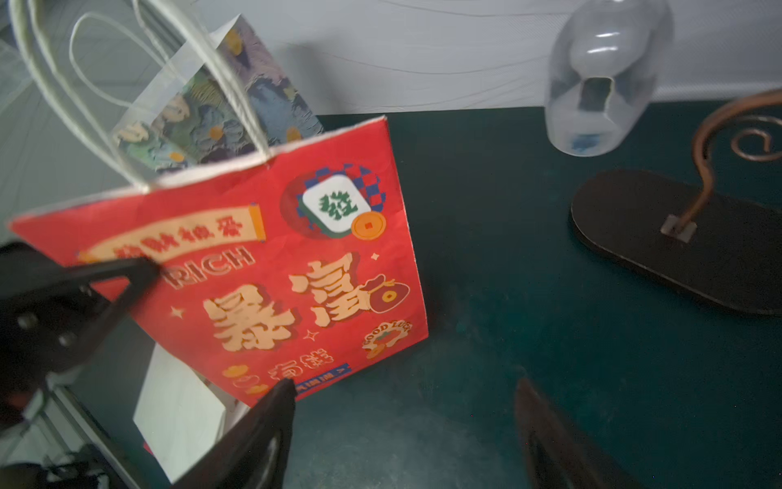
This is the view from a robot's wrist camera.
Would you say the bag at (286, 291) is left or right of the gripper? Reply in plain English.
The bag at (286, 291) lies to the gripper's left.
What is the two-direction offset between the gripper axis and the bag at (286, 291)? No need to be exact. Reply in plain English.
The sideways and vertical offset from the gripper's axis to the bag at (286, 291) is 97 millimeters left and 51 millimeters down.
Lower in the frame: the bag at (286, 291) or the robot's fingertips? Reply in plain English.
In the frame, the robot's fingertips appear lower than the bag at (286, 291).
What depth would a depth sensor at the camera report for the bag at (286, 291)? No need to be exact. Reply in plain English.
Along the camera's viewing axis, the bag at (286, 291) is 228 millimeters out.
